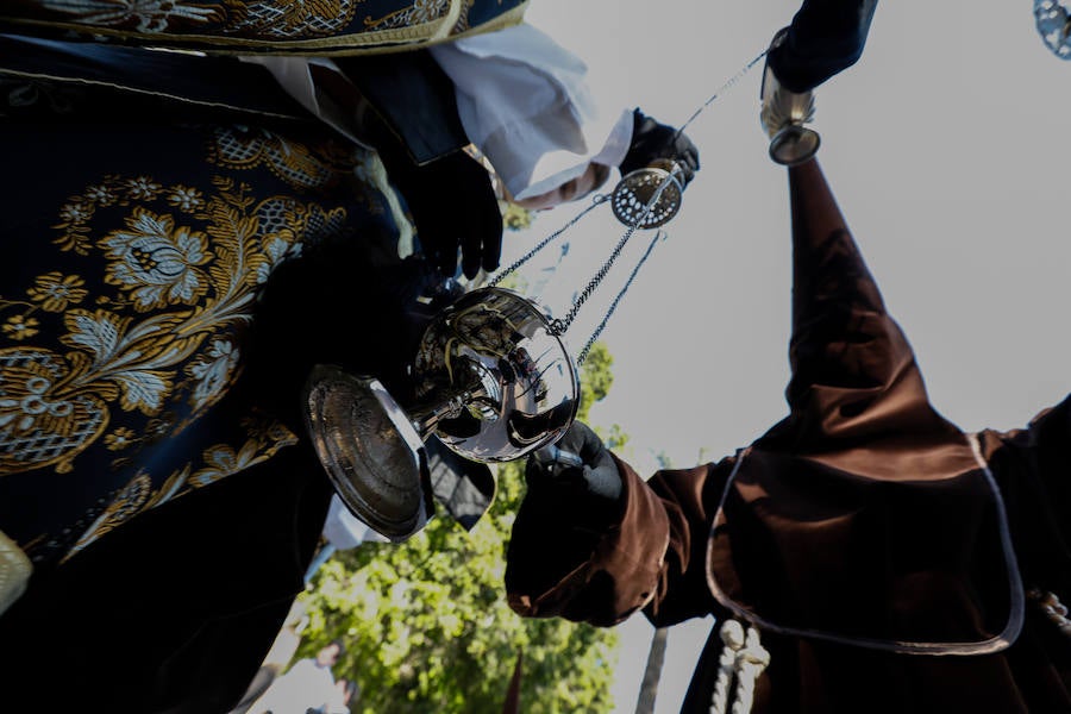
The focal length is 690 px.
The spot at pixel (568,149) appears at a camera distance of 80.2 centimeters.
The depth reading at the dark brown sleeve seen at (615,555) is 78.5 centimeters.
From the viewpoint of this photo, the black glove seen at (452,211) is 79.0 centimeters away.
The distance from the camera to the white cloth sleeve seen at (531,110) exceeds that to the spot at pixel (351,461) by 12.1 centimeters.
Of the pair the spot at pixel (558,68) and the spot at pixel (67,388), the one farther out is the spot at pixel (558,68).
